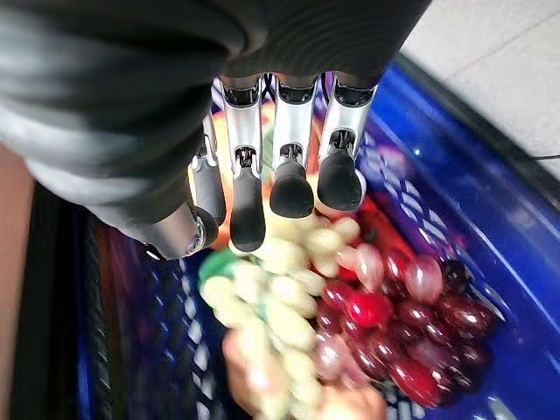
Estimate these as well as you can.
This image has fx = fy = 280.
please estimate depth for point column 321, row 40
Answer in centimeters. Point column 321, row 40 sits about 6.9 centimeters away.
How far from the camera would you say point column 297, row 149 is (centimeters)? I'd say 15.0 centimeters.
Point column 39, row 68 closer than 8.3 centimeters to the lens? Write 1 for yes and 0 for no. 1
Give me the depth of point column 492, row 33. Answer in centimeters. Somewhere near 56.0 centimeters.
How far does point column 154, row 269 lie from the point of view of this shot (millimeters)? The camera is 297 millimeters from point column 154, row 269.
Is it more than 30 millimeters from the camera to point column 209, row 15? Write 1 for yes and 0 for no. 1
